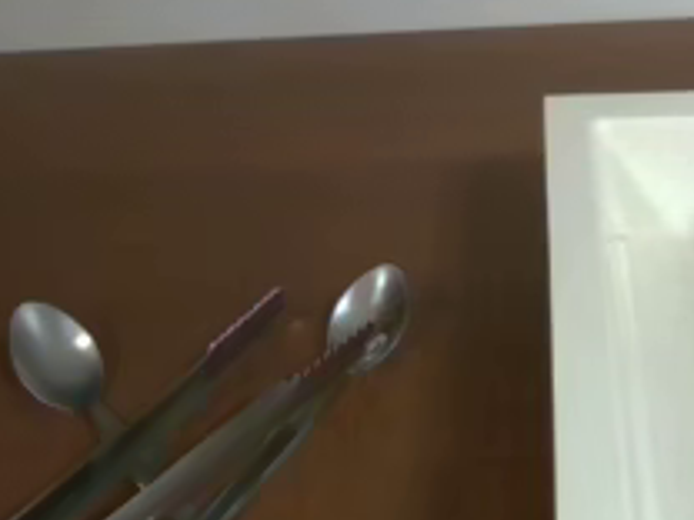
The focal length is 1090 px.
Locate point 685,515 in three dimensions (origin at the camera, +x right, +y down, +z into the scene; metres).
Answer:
(0.096, 0.072, 0.309)

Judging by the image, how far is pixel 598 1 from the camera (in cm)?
57.9

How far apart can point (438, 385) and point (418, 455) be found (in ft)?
0.104

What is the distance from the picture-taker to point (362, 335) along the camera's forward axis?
383 millimetres

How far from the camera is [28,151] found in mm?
541

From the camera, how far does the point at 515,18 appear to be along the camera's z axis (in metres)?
0.592

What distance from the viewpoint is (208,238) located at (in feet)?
1.489

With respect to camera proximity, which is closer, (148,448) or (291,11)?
(148,448)

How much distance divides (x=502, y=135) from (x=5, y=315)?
0.753 ft

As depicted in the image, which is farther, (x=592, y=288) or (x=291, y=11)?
(x=291, y=11)

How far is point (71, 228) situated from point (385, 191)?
0.450ft

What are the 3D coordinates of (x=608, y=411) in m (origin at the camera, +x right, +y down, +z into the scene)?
(0.068, 0.039, 0.284)

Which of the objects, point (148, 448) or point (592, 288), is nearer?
point (592, 288)

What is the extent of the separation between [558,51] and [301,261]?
0.705 ft

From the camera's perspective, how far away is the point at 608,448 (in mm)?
274

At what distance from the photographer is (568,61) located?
0.550 metres

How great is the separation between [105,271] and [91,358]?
0.243ft

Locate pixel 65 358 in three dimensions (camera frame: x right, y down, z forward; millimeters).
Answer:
(-95, 33, 371)

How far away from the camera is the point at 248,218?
1.526 ft

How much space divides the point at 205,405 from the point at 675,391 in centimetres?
15.5

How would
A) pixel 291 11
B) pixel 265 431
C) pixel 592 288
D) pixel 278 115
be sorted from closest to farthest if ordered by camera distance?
pixel 592 288
pixel 265 431
pixel 278 115
pixel 291 11

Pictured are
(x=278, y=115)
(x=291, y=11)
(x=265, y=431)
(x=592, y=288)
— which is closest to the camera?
(x=592, y=288)

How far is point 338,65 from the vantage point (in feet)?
1.902
